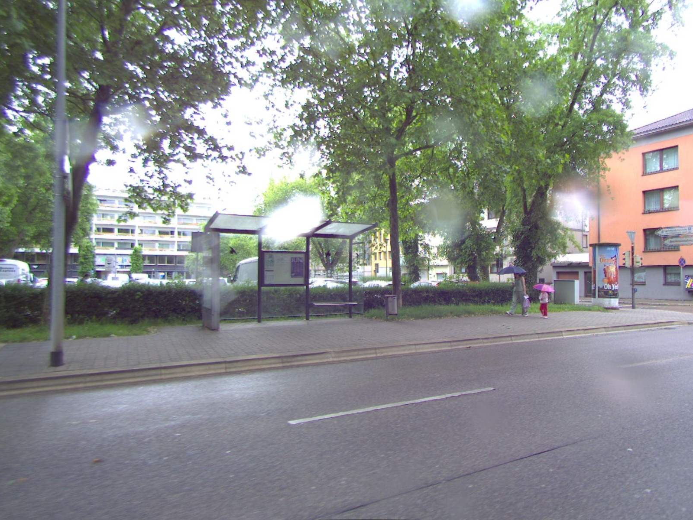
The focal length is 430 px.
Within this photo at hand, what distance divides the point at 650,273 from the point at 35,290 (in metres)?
36.1

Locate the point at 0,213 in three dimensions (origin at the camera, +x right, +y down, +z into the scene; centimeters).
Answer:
(-3093, -396, 4002)

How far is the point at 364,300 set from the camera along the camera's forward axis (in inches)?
652

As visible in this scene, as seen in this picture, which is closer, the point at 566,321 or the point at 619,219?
the point at 566,321

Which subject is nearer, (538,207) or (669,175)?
(538,207)

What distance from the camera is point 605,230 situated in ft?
109

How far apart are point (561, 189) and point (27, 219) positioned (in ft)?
182

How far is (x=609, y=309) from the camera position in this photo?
16.9 meters

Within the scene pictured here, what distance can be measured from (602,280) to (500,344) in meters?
14.6

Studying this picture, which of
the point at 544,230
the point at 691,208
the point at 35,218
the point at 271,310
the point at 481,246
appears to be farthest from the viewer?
the point at 35,218

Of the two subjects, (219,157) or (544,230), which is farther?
(544,230)

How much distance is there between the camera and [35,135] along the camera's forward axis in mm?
22597

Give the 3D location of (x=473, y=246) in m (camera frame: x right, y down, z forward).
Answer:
(7.37, -0.77, 24.37)

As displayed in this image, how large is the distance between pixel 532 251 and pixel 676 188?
1793cm

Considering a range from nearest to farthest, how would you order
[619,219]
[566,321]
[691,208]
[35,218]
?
[566,321]
[691,208]
[619,219]
[35,218]

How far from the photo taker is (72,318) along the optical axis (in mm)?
11918

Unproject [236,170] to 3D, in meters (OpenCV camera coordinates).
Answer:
(-3.52, -2.76, 13.95)

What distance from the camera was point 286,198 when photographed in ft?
137

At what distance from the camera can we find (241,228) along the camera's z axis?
12448mm

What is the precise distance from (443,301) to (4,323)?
570 inches

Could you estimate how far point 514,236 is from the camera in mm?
20591

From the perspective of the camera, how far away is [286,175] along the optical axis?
42.5m

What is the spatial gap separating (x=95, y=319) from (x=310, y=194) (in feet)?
112
